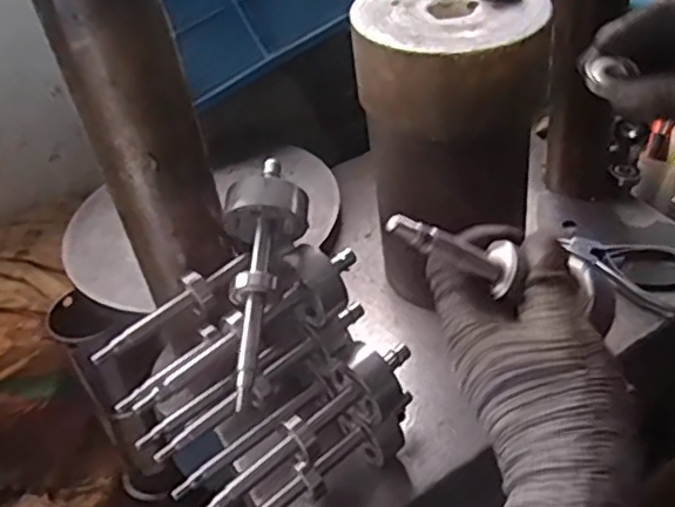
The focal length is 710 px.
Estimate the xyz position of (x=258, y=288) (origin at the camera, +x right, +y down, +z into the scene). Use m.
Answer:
(-0.044, 0.019, 0.433)

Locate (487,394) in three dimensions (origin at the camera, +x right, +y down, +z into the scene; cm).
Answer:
(6.8, 6.3, 31.9)

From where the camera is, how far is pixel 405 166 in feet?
1.74

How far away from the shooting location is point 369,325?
2.057 ft

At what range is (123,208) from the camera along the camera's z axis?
0.48 m

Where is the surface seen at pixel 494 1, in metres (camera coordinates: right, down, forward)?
(0.118, -0.188, 0.506)

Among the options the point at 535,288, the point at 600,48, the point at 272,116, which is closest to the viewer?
the point at 535,288

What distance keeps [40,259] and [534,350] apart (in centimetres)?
84.8

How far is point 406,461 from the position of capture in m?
0.54

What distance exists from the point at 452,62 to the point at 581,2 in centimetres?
21.1

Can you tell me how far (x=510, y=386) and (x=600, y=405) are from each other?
0.128ft

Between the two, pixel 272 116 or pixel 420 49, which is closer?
pixel 420 49

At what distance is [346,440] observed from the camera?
0.51 meters

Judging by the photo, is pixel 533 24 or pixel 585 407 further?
pixel 533 24

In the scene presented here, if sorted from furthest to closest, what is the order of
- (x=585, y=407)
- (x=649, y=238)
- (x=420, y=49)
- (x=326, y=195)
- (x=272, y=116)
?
(x=272, y=116), (x=326, y=195), (x=649, y=238), (x=420, y=49), (x=585, y=407)

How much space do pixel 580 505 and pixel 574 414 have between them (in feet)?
0.11

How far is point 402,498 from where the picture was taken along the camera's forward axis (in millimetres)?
510

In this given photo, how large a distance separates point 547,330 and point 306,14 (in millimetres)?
582

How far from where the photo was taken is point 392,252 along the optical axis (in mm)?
642

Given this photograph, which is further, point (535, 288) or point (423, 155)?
point (423, 155)

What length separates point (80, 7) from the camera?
1.242 ft

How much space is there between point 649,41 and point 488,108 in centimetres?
13.5

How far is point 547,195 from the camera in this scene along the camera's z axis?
72.6cm
